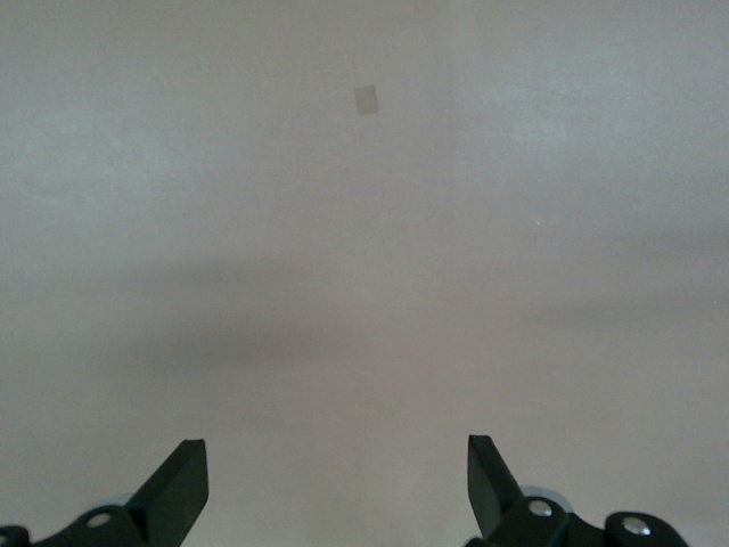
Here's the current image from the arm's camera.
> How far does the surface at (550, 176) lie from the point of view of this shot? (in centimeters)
50.8 centimeters
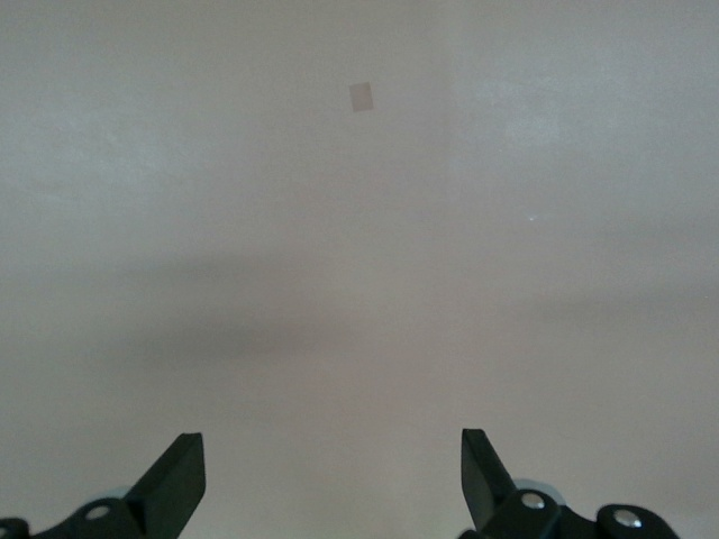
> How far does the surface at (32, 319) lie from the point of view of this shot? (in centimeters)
55.5 centimeters
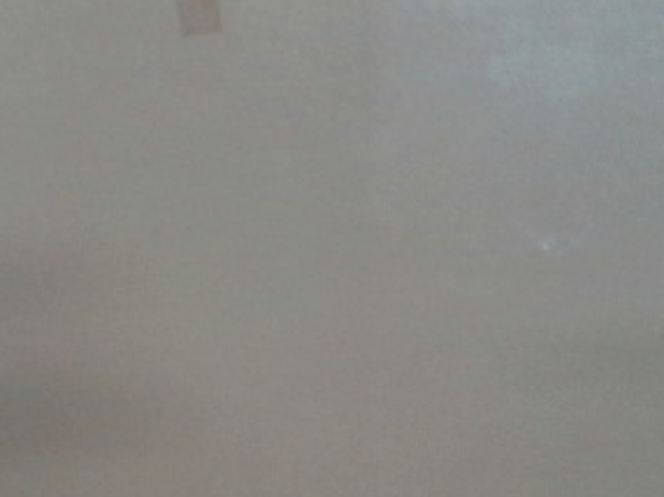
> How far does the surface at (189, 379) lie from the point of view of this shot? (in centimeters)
54.1 centimeters
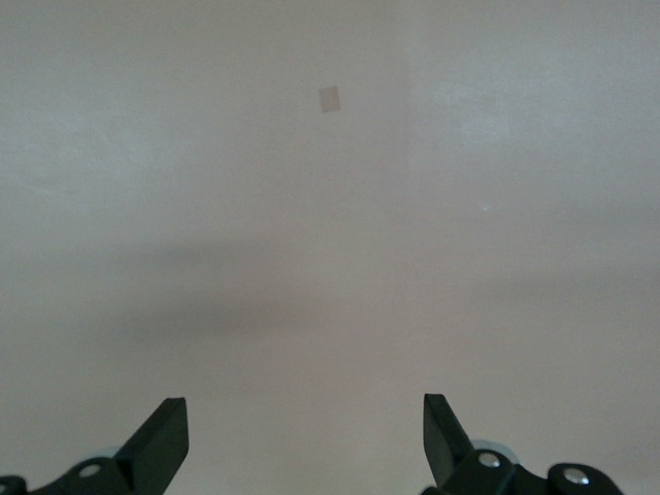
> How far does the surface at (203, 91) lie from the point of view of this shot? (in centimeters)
49.9 centimeters
